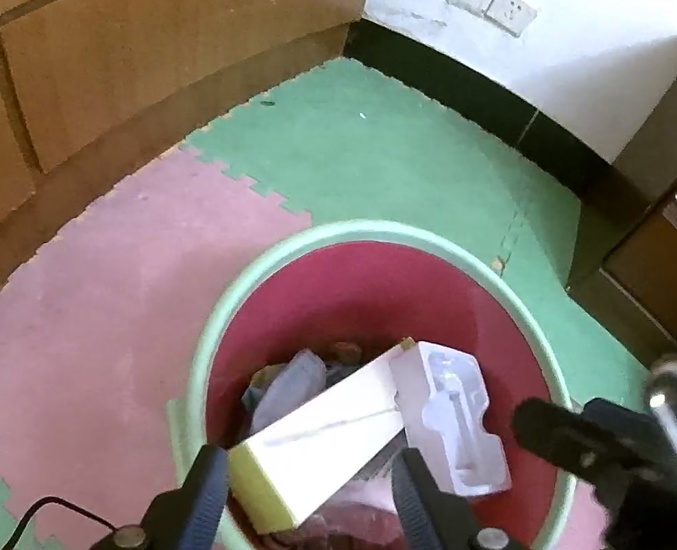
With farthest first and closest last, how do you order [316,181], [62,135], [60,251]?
[316,181]
[60,251]
[62,135]

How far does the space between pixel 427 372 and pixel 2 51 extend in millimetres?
482

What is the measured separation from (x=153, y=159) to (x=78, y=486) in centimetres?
51.4

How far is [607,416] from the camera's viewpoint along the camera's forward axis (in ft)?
0.512

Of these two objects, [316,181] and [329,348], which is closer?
[329,348]

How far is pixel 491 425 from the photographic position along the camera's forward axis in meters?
0.307

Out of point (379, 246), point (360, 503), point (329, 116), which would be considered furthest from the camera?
point (329, 116)

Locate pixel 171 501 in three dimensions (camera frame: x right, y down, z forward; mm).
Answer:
(-39, 52, 82)

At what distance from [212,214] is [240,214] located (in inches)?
1.63

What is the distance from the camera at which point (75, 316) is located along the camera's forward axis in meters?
0.458

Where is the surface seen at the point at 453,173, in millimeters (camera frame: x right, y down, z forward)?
(225, -203, 788)

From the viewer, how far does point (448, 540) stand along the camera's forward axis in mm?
73

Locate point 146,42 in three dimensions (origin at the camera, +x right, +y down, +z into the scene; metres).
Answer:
(-0.231, -0.309, 0.439)

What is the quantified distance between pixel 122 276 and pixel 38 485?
0.289 meters

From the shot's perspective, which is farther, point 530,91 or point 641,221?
point 530,91

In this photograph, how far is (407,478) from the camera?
3.98 inches

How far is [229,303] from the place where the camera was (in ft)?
0.740

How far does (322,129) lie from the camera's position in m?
0.771

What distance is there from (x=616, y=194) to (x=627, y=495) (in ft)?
2.601

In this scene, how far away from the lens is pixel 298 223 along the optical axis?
618 millimetres

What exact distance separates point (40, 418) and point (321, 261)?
0.386 m

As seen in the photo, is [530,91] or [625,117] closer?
[625,117]

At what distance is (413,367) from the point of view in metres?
0.286
